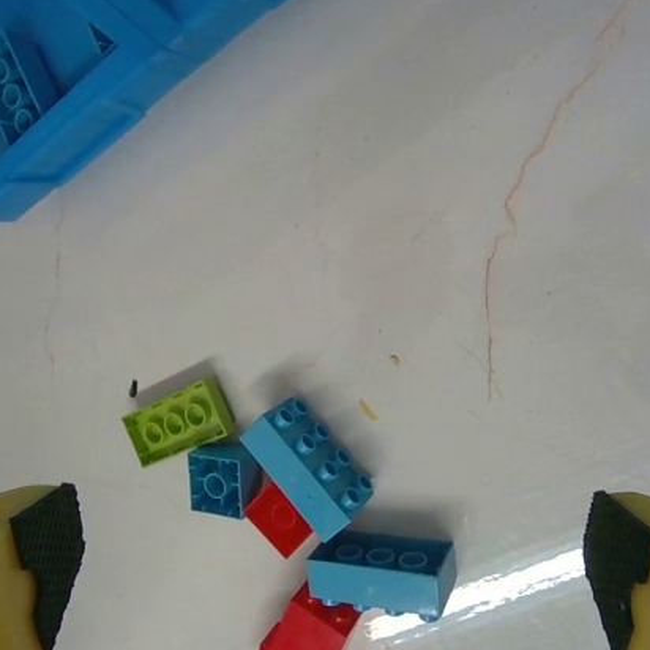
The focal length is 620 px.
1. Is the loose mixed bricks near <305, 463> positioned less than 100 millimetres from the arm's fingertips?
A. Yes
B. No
B
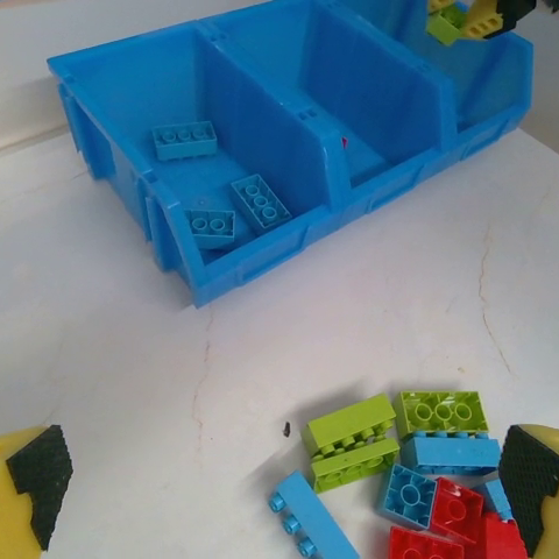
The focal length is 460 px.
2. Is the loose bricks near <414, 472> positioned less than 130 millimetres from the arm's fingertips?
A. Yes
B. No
B
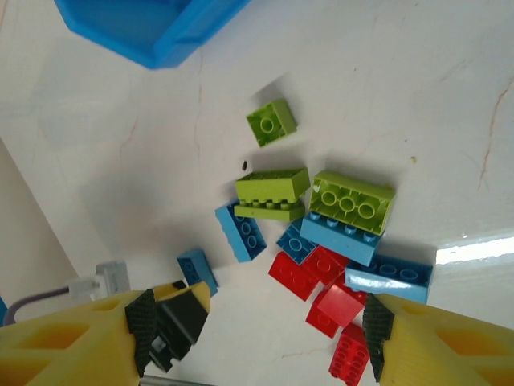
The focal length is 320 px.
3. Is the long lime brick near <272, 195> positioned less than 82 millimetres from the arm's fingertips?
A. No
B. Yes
A
